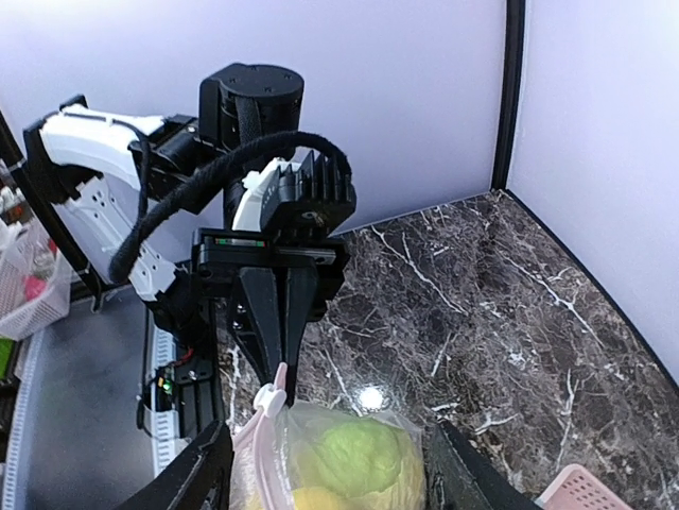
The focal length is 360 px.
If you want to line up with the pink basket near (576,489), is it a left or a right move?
right
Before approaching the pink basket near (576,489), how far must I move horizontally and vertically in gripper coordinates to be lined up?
Right 306 mm and down 309 mm.
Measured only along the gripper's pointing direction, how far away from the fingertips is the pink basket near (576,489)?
About 97 mm.
